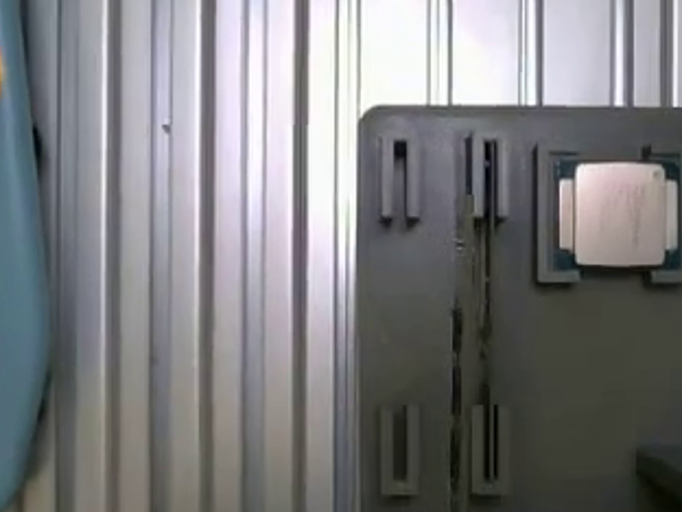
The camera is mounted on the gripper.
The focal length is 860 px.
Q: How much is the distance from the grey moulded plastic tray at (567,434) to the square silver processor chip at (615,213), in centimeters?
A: 9.4 cm
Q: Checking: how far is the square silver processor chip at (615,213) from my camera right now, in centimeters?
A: 34.7 cm
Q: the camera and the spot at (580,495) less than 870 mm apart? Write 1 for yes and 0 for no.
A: 1
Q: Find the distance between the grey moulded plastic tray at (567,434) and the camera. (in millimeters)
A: 355 mm
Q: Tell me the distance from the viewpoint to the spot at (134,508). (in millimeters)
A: 365 mm
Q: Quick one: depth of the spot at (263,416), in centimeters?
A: 36.7 cm
